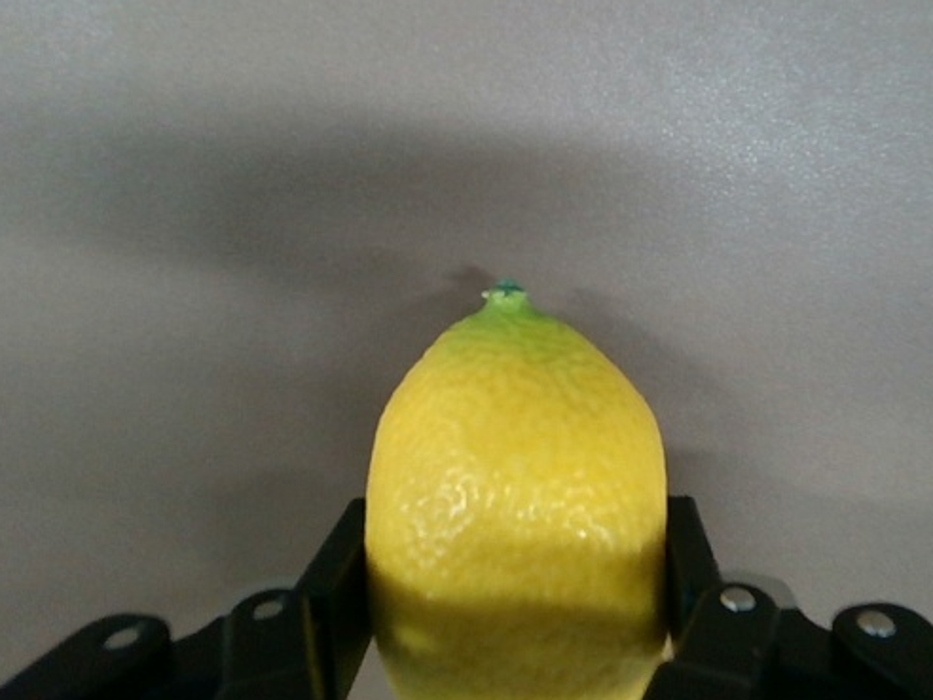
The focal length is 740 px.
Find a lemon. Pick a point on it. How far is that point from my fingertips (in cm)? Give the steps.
Where the fingertips would meet: pixel (523, 526), depth ~ 16.4 cm
Lemon: pixel (518, 488), depth ~ 11.9 cm
Ahead = object depth - fingertip depth = 11.9 - 16.4 = -4.5 cm
Right of the fingertips ~ 0.2 cm
Down from the fingertips ~ -2.2 cm
Distance = sqrt(ahead**2 + right**2 + down**2) = sqrt((-4.5)**2 + 0.2**2 + (-2.2)**2) = 5.0 cm
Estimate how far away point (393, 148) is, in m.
0.158
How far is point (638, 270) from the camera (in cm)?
16.2
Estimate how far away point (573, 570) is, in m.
0.119
